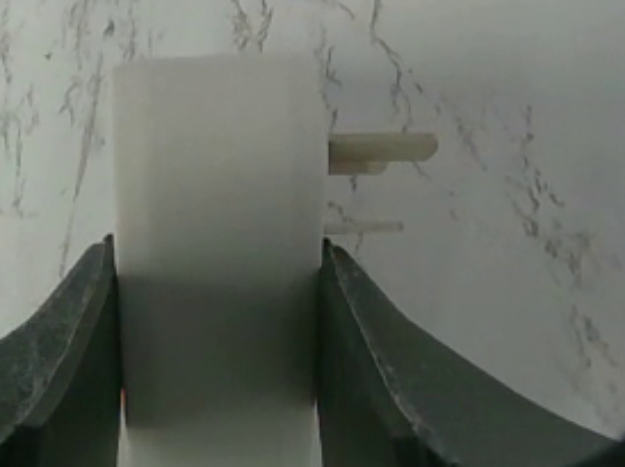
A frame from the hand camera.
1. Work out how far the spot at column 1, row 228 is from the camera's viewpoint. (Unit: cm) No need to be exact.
approx. 32 centimetres
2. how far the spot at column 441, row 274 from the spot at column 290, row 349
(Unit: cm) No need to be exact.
approx. 8 centimetres
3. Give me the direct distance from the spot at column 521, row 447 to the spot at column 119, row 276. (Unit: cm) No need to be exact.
approx. 7 centimetres
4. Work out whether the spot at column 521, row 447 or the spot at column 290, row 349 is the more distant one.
the spot at column 290, row 349
